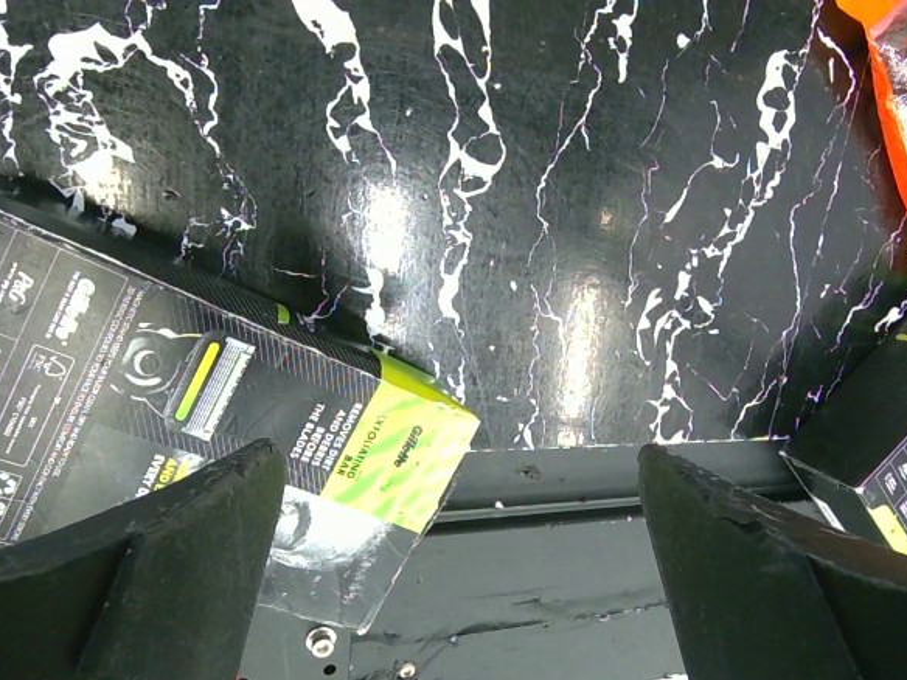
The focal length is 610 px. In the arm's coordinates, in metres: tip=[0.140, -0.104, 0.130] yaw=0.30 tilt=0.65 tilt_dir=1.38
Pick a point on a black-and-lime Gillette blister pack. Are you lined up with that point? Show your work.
Black-and-lime Gillette blister pack: pixel (126, 368)
Spot straight below the gripper: (394, 370)
Error right in the image ≈ -0.084 m
Error up in the image ≈ 0.010 m
Image right, in the arm's axes = (cos(yaw), sin(yaw)) = (cos(0.30), sin(0.30)) = (0.955, 0.296)
Image up, in the arm's axes = (-sin(yaw), cos(yaw)) = (-0.296, 0.955)
Move = error right · image right + error up · image up = -0.084 · (0.955, 0.296) + 0.010 · (-0.296, 0.955) = (-0.083, -0.015) m
Goal = tip + move = (0.140, -0.104) + (-0.083, -0.015) = (0.057, -0.119) m
Length of the move = √((-0.083)² + (-0.015)²) = 0.084 m
Lined up (within 0.02 m)? 0.084 ≥ 0.02, so no
